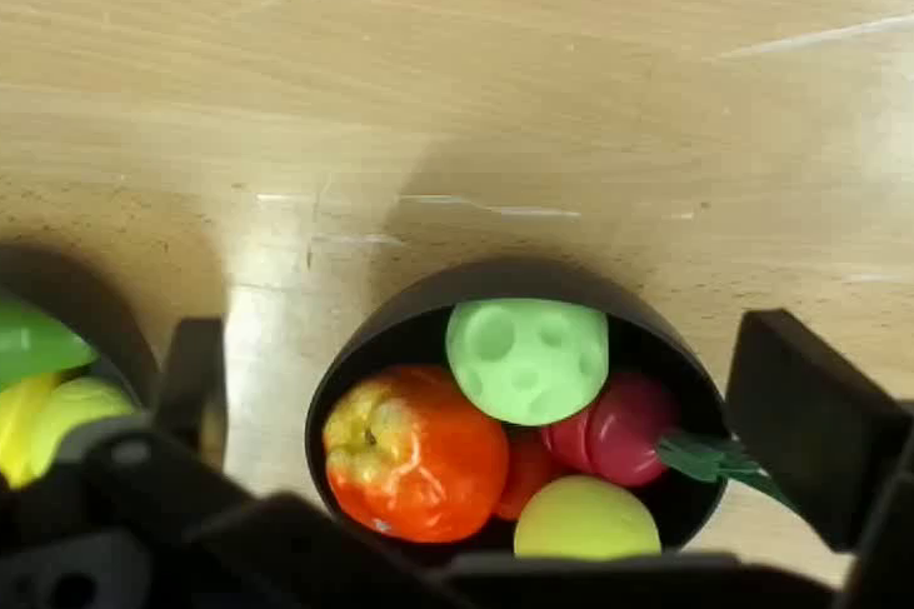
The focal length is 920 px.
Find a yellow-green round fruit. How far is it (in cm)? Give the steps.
Position in the image: (590, 518)
Endpoints: (518, 518), (653, 518)
Span in the image = 653 − 518 = 135 px
True span ≈ 5.5 cm
Depth = focal length × true span / span in the image = 920 × 5.5 / 135 = 37.5 cm
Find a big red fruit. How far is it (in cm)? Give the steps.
Position in the image: (416, 453)
Endpoints: (324, 455), (510, 455)
Span in the image = 510 − 324 = 186 px
True span ≈ 7.9 cm
Depth = focal length × true span / span in the image = 920 × 7.9 / 186 = 39.1 cm
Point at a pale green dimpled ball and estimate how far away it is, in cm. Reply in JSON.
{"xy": [528, 360], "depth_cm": 35.5}
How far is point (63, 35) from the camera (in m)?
0.370
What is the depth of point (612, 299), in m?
0.354
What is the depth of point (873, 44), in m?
0.324
